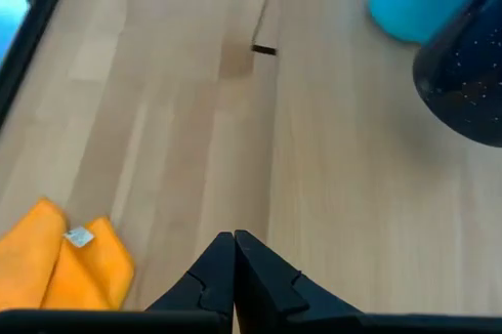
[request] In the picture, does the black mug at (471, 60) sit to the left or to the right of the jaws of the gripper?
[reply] right
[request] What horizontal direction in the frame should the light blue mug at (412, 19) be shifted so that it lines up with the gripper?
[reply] left
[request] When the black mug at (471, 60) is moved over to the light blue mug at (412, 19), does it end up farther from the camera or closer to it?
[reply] farther
